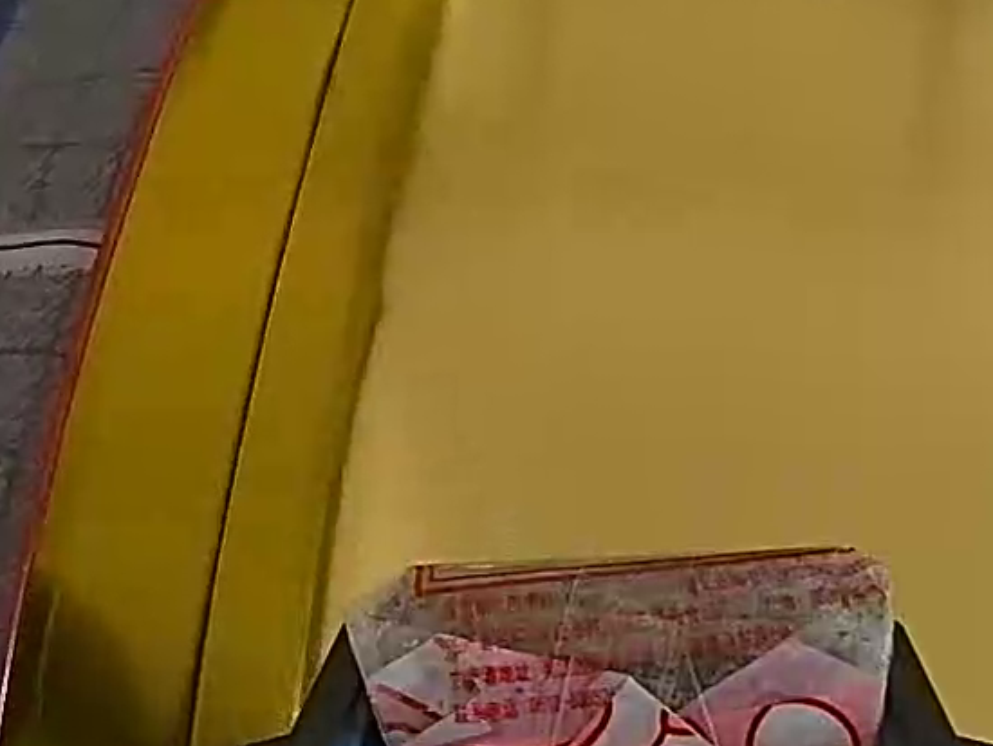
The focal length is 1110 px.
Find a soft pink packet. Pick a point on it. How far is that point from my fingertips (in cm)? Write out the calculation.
Where the fingertips would meet: at (621, 654), depth ≈ 13.1 cm
Soft pink packet: at (623, 681), depth ≈ 9.8 cm
Ahead = object depth − fingertip depth = 9.8 − 13.1 = -3.3 cm
Right of the fingertips ≈ 0.0 cm
Down from the fingertips ≈ -0.6 cm
Straight-line distance = √(ahead² + right² + down²) = √((-3.3)² + 0.0² + (-0.6)²) = 3.4 cm
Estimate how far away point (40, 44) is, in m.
0.194
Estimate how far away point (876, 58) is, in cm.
18.1
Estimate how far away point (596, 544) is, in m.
0.146
